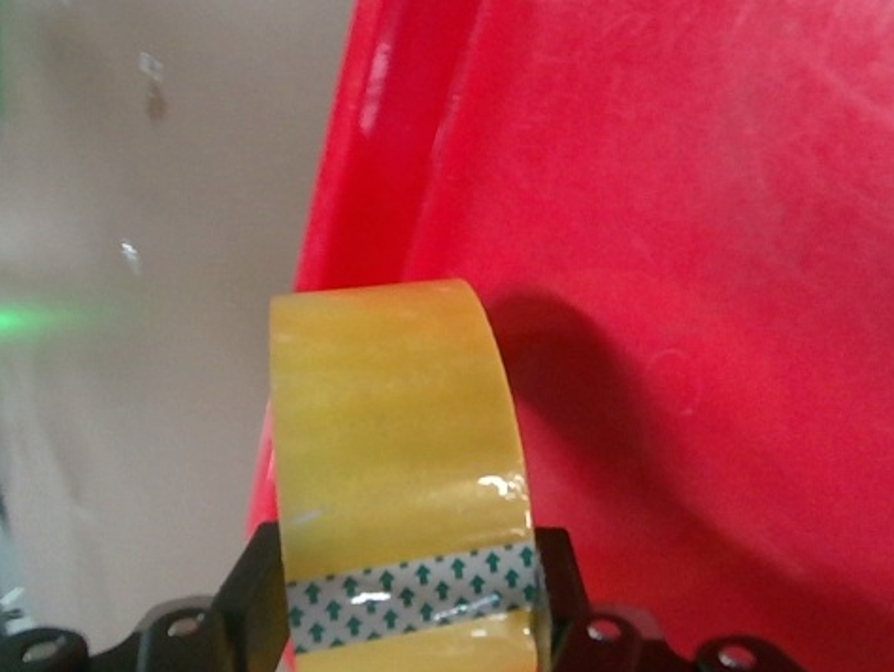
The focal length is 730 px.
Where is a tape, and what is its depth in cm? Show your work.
Pixel: (397, 410)
Edges: (279, 527), (527, 487)
Span in the image = sqrt((527 - 279)**2 + (527 - 487)**2) = 251 px
Actual span ~ 4.6 cm
Depth = focal length * actual span / span in the image = 730 * 4.6 / 251 = 13.4 cm
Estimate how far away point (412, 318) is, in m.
0.16
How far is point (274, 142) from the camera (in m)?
0.33
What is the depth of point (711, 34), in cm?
16.6
